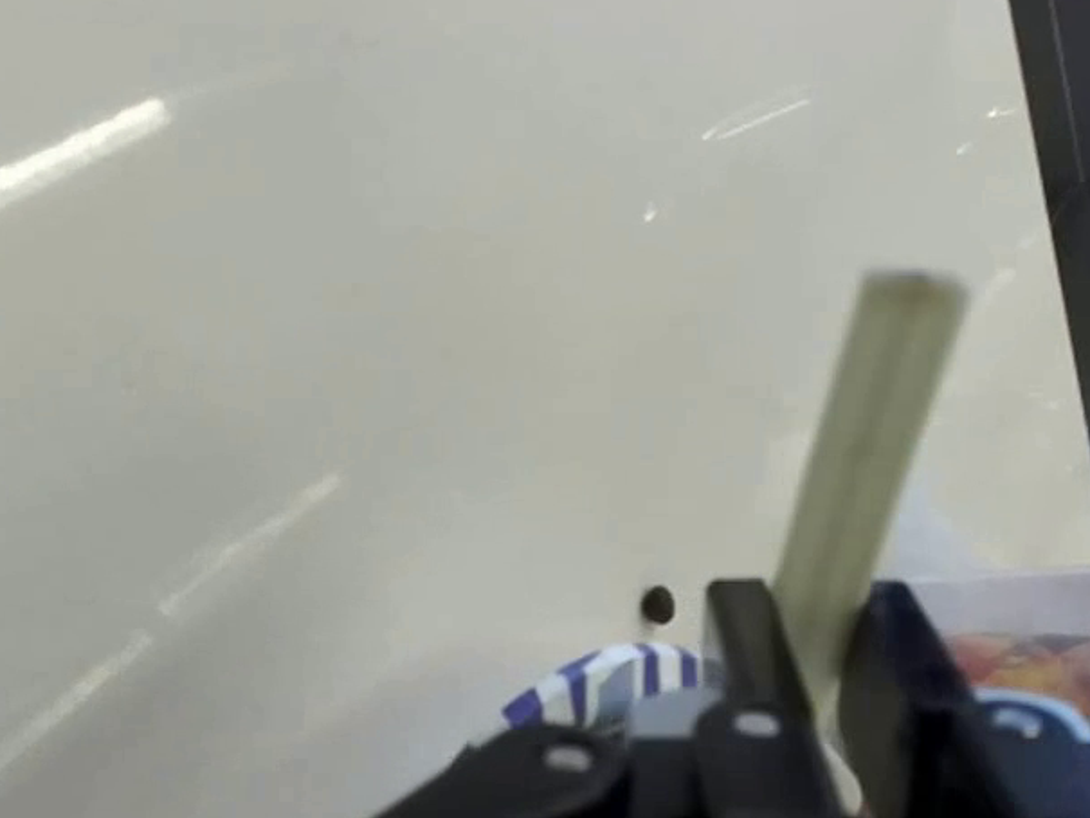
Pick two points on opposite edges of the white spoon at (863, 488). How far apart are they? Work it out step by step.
Real size ≈ 1.2 cm
Endpoints: (803, 469), (899, 500)
Size in the image = √((899 - 803)² + (500 - 469)²) = 101 px
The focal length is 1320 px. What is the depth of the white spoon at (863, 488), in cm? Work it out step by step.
Distance = focal length × real size / size in the image = 1320 × 1.2 / 101 = 15.7 cm
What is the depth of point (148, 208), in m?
0.184
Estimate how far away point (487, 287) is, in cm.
23.8
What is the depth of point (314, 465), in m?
0.208
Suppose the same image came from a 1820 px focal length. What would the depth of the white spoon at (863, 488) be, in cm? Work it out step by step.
Distance = focal length × real size / size in the image = 1820 × 1.2 / 101 = 21.6 cm
